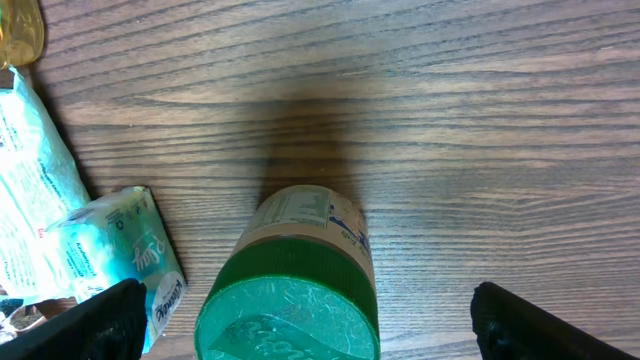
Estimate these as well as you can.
Pick the item nearer the photo's left edge: the green-lidded jar or the yellow liquid bottle at (21, 26)?
Options: the green-lidded jar | the yellow liquid bottle
Answer: the yellow liquid bottle
If the teal tissue pack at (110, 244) had to be moved to sit on the centre marker, should it go left or right?
Options: left | right
Answer: right
If this photo were flipped left-to-right, would the green-lidded jar be to the right or left of the yellow liquid bottle at (21, 26)?
Options: right | left
Answer: left
In a depth map where nearer surfaces are rendered brighter, which of the teal tissue pack or the green-lidded jar would appear darker?
Options: the teal tissue pack | the green-lidded jar
Answer: the teal tissue pack
If the teal tissue pack were moved across to the opposite side of the gripper, which way would it go in the image, right or left?
Options: left | right
Answer: right
Considering only the green-lidded jar and the yellow liquid bottle at (21, 26), is the green-lidded jar in the foreground or the background?
Options: the background | the foreground
Answer: the foreground
